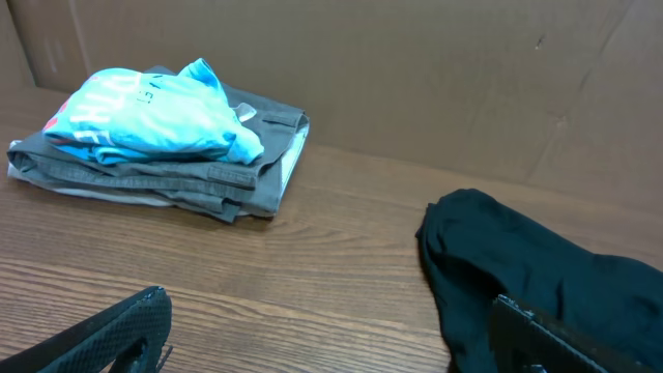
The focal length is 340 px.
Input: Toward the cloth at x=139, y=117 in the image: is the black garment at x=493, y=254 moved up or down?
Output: Up.
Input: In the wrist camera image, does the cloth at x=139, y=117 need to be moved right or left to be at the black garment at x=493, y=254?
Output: Right.
